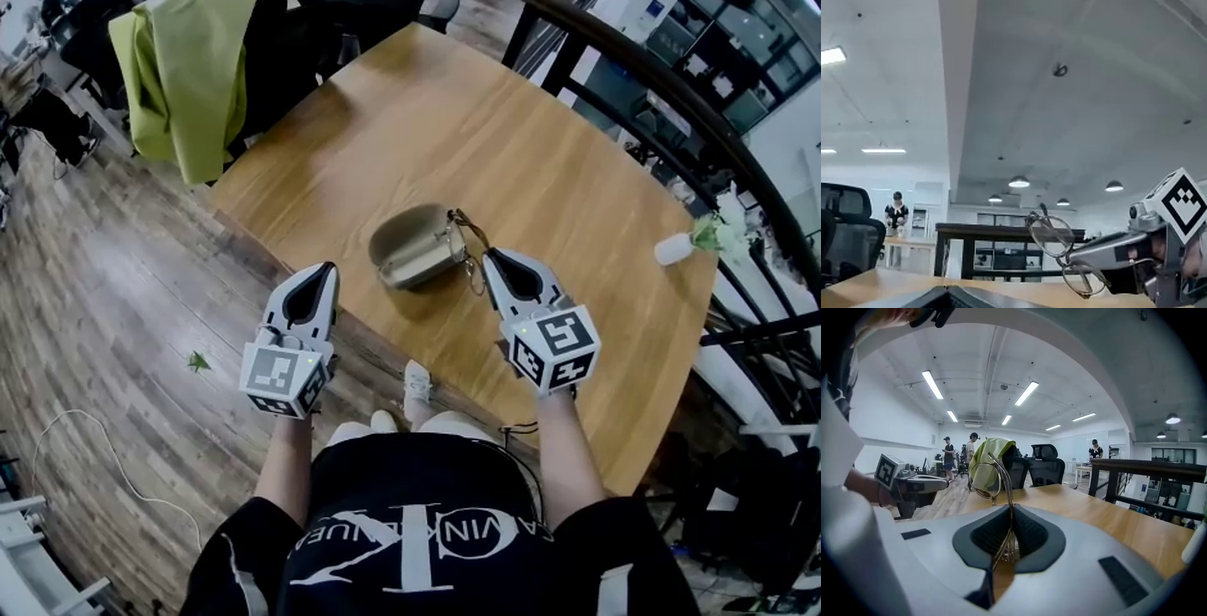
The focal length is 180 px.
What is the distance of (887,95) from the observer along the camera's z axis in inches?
128.99

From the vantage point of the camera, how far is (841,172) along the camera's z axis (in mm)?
3890

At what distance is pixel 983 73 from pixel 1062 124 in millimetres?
2121

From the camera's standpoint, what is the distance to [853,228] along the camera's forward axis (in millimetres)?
603

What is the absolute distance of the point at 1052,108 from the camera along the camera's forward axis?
3882mm

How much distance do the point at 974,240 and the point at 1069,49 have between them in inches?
116.21

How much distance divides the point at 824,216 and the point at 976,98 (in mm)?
3341

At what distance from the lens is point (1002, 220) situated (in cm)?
642.0

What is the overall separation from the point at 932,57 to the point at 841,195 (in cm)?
296.6

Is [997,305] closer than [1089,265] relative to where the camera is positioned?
Yes

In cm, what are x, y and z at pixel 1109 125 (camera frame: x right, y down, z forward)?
(219.1, -68.2, 446.9)

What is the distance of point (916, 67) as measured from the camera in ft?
9.674

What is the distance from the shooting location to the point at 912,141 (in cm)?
496.5

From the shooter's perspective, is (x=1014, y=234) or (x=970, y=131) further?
(x=970, y=131)

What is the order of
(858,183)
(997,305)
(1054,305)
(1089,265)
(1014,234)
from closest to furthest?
(997,305)
(1089,265)
(1054,305)
(1014,234)
(858,183)

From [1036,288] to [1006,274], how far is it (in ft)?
0.827

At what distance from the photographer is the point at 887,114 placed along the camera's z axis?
3789 millimetres

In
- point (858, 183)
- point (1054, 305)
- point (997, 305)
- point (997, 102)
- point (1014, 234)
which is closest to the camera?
point (997, 305)

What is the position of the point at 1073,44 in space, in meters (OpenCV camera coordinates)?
(0.925, -1.570, 2.727)

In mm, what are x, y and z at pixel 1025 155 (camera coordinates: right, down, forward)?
(322, 31, 5349)

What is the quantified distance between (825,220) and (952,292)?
1.854 feet

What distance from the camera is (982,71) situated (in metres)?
2.967

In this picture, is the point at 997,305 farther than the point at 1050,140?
No
